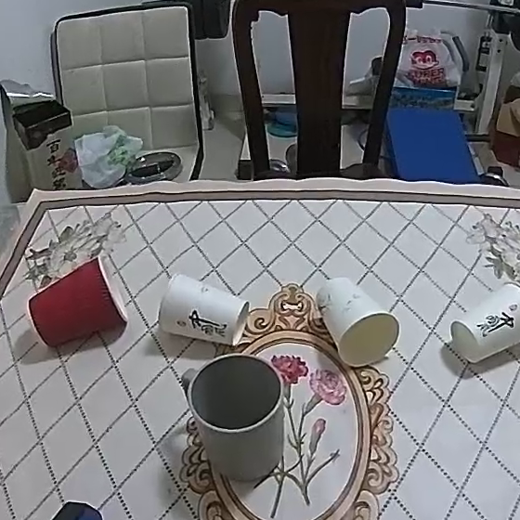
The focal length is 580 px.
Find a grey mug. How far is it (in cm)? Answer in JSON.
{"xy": [235, 395], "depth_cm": 52.6}
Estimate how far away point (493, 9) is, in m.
1.90
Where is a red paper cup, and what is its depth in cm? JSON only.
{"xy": [75, 306], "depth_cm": 60.8}
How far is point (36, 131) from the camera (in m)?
1.10
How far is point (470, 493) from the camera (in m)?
0.55
